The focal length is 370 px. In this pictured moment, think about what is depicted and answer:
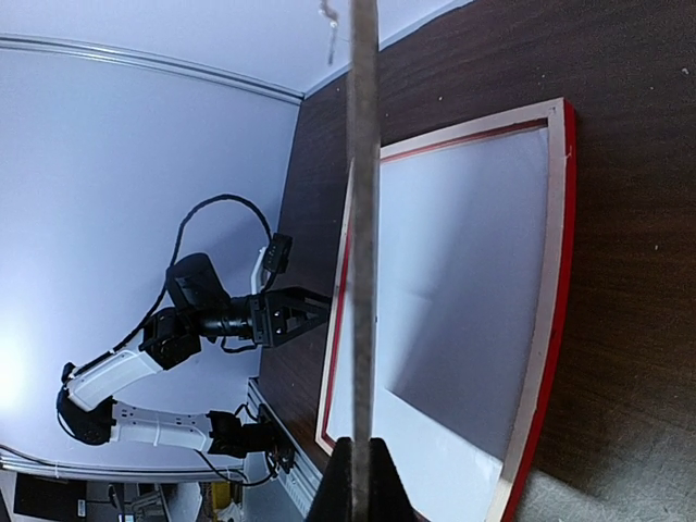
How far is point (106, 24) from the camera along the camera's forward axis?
1.709ft

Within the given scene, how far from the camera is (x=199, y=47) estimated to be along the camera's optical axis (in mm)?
641

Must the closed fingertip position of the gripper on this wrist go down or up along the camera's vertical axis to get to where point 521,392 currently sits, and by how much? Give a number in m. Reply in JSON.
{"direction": "down", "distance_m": 0.057}

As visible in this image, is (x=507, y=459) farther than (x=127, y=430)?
No

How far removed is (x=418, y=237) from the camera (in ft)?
1.354

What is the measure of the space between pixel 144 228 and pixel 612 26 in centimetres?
86.1

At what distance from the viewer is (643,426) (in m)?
0.180

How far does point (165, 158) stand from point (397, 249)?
596 millimetres

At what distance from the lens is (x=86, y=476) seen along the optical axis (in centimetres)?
65.1

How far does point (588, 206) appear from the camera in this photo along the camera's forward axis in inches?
9.58

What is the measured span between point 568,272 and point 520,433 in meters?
0.137

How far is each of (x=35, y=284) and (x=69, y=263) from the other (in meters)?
0.099

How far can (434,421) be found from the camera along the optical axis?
350 millimetres

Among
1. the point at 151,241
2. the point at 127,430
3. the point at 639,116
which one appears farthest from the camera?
the point at 151,241

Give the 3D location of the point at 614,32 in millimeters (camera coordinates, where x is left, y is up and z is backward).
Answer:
(-220, 191, -214)

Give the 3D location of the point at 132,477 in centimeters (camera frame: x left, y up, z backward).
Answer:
(57.0, -56.5, -71.6)

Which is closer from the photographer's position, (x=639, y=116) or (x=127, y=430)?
(x=639, y=116)

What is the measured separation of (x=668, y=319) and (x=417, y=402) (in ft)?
0.879

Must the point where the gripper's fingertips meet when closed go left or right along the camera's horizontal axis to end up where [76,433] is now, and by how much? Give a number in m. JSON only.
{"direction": "left", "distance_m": 0.452}

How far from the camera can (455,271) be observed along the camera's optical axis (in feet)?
1.177

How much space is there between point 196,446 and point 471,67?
747mm

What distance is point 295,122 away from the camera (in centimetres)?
87.5

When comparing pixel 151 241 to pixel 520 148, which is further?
pixel 151 241

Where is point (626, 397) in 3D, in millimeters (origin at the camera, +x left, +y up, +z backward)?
(-191, -97, -196)

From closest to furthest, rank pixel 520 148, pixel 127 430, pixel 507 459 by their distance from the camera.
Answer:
pixel 507 459
pixel 520 148
pixel 127 430

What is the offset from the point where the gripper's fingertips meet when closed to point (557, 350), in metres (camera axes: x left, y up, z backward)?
(-0.158, -0.017, -0.160)

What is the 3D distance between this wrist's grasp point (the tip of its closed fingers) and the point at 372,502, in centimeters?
2.9
